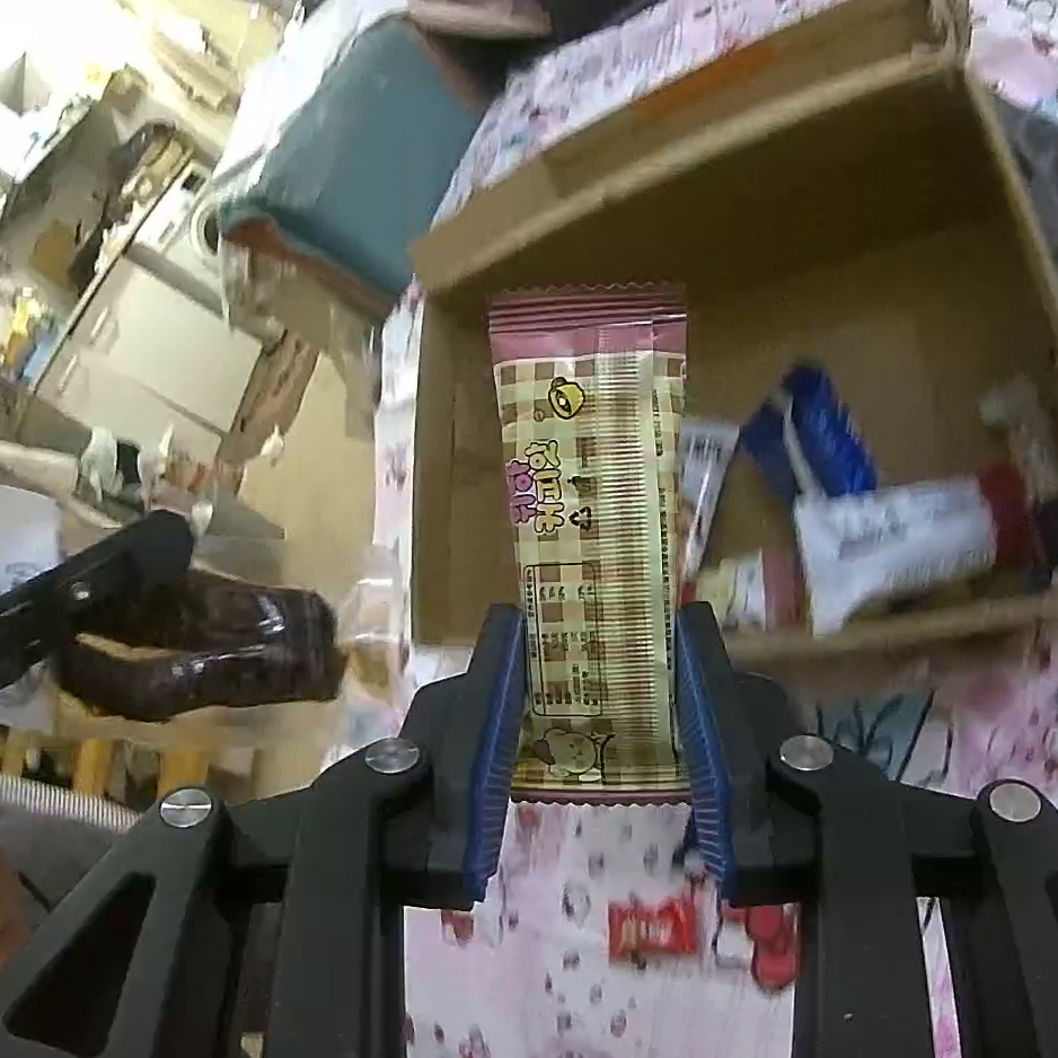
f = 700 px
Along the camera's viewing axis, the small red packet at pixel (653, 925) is 25.0cm out.
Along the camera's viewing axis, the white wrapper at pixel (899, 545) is 22.7cm out.
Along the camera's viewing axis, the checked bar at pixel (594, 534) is 11.9cm out.
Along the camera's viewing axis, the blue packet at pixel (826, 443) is 25.0cm out.
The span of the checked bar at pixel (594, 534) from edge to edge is 3.0cm.
